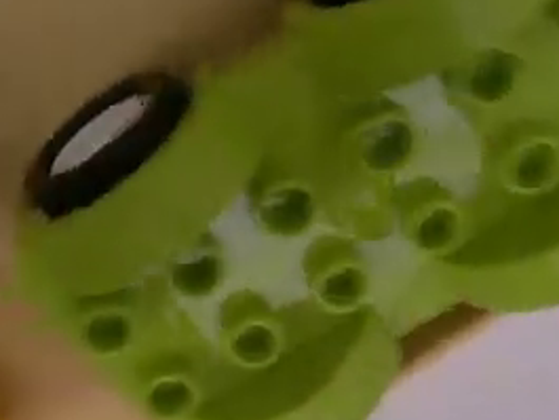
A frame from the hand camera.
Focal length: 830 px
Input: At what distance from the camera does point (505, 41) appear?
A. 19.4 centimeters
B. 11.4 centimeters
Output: B
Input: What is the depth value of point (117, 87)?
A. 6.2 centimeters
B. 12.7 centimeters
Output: B
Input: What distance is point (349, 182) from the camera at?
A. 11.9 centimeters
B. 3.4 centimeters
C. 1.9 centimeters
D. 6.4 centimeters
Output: A
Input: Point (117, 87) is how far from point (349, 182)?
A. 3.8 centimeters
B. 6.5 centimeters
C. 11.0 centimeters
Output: A
